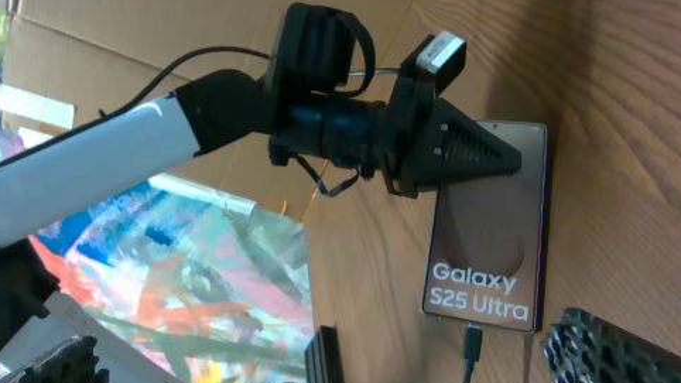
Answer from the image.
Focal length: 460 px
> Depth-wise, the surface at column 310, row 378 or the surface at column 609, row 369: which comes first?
the surface at column 609, row 369
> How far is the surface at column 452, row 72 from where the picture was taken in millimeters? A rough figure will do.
404 millimeters
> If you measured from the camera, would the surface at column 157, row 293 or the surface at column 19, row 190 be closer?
the surface at column 19, row 190
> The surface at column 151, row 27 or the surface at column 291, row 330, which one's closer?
the surface at column 151, row 27
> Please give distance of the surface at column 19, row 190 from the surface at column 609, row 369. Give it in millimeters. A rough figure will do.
363 millimeters
